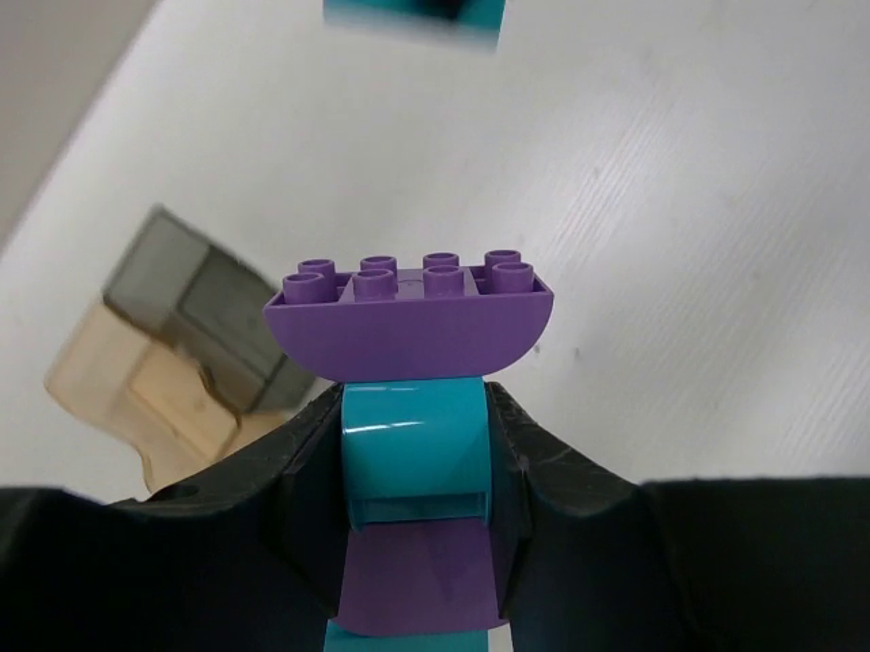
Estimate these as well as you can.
Query: How far is the teal lego @ x=415, y=435 from me, looking through this camera? Answer in mm. Just the number.
Result: 114
Query: how long the purple lego @ x=442, y=319 in real life
Answer in mm. Just the number.
Result: 61
Query: What distance is the purple lego @ x=442, y=319 from the camera at? Answer in mm. Just the number.
Result: 117
